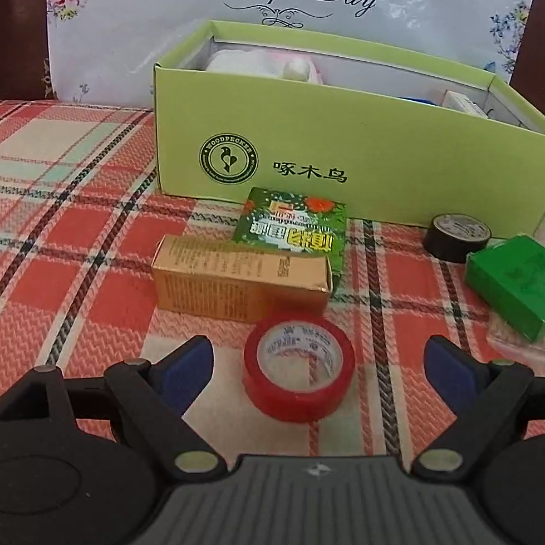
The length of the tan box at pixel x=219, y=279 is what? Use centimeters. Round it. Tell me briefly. Looks like 8 centimeters.
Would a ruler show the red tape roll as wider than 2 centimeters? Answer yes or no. yes
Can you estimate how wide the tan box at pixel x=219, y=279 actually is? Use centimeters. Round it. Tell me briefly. It's about 4 centimeters across.
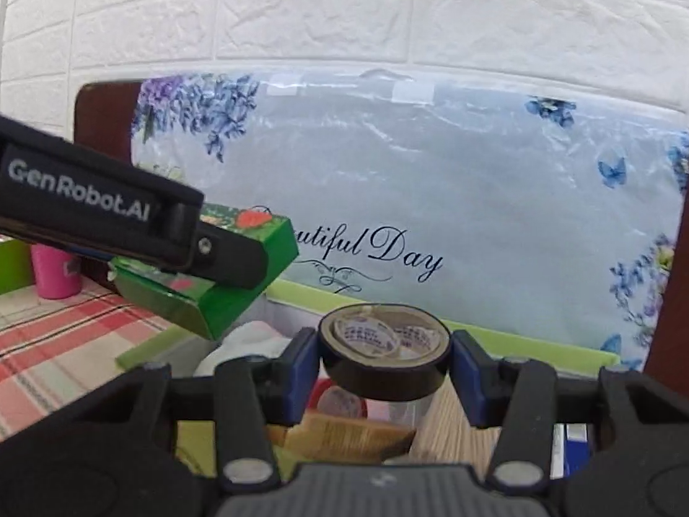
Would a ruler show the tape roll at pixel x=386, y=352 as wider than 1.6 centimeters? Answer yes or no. yes
